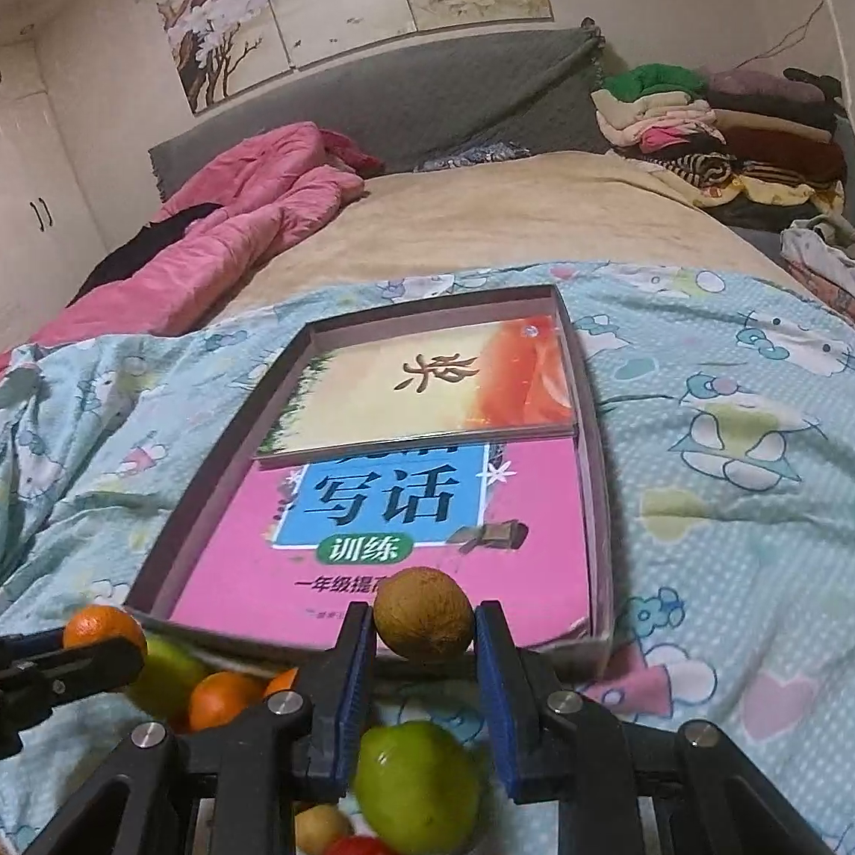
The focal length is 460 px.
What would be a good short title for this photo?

Gripping Fruit Over a Bed

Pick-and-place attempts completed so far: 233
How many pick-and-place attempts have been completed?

233 attempts

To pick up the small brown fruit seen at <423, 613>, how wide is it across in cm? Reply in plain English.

It's about 2.5 centimeters across.

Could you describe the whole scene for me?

A black gripper holds a round brown object above a bed covered with a light blue cartoon-print cloth. A shallow box containing books with Chinese writing lies on the bed, and orange and green fruits sit in front of it. Behind are a pink quilted cover, a grey headboard and a stack of folded fabrics.

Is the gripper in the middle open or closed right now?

It is closed around a round brown fruit-like object.

